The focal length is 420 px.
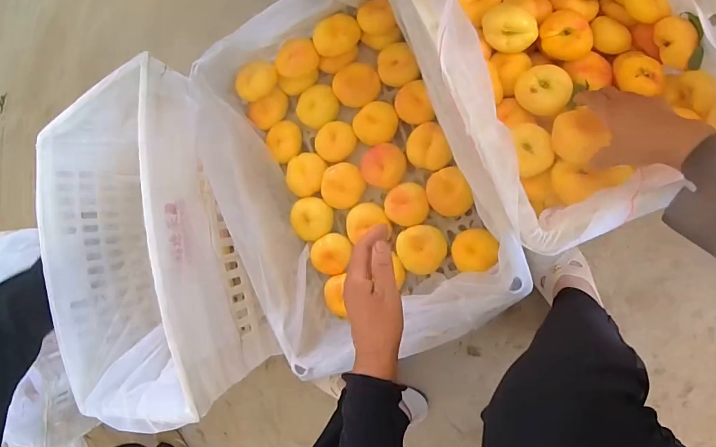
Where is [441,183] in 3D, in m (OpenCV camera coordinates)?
(0.122, -0.059, 0.615)

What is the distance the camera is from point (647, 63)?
1.416ft

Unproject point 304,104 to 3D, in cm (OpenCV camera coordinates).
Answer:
(-9.7, -19.7, 68.5)

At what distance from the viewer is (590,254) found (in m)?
0.61

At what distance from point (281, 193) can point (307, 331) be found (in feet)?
0.82

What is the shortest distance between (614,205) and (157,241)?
0.53 m

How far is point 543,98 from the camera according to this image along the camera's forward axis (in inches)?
18.41

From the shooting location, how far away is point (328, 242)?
2.189 feet

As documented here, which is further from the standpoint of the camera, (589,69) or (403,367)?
(403,367)

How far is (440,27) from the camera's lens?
38.4 cm

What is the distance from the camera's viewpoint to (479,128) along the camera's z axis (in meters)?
0.38

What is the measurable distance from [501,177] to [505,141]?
0.121 ft

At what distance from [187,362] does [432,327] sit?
0.33 m

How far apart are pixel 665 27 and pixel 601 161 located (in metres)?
0.23

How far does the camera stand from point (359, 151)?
682 millimetres

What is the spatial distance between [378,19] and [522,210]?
40.5 cm

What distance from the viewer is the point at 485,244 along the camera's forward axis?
1.923 feet

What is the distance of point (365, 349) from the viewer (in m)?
0.38

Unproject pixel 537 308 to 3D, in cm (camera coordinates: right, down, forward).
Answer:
(28.6, 13.6, 62.7)
